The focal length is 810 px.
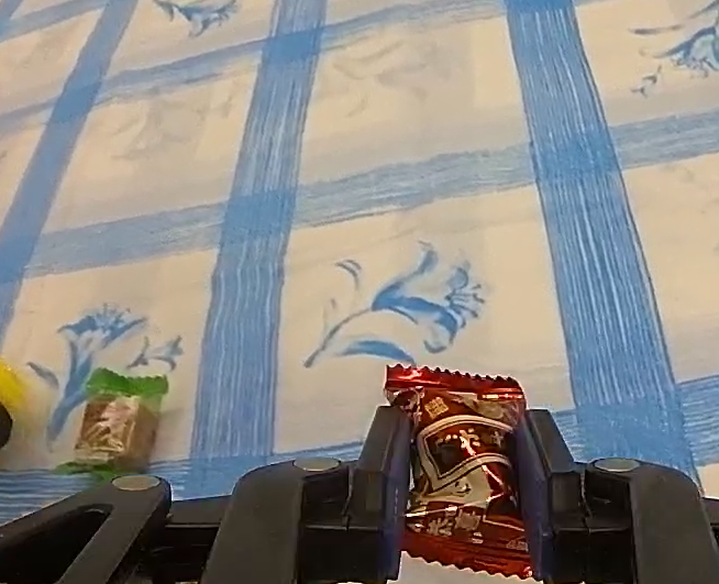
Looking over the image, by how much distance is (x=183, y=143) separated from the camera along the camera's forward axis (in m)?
0.356

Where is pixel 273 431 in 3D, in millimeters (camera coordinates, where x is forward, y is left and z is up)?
(247, 27, -42)

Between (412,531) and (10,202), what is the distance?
308mm

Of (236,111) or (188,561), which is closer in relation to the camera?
(188,561)

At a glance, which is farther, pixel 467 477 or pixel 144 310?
pixel 144 310

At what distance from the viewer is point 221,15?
419mm

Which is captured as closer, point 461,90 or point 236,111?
point 461,90

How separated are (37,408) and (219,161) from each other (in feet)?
0.416

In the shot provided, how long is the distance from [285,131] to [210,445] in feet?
0.478

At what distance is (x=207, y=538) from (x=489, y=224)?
0.200m

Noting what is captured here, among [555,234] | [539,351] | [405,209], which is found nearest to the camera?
[539,351]

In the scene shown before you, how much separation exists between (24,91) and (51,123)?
0.054 meters

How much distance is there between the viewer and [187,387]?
26.8cm

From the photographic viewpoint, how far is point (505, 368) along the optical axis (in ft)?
0.777

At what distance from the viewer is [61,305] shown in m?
0.312

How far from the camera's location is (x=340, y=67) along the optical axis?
1.169 ft

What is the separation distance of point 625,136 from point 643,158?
0.045ft

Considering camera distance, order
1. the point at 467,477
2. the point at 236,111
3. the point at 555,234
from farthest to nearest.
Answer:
the point at 236,111
the point at 555,234
the point at 467,477

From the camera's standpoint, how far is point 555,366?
0.233m

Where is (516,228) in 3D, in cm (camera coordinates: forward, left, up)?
(26.9, -5.2, 2.1)

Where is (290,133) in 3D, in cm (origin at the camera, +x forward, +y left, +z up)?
(33.7, 2.9, 6.5)

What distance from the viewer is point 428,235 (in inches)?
10.94

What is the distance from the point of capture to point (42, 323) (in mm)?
307
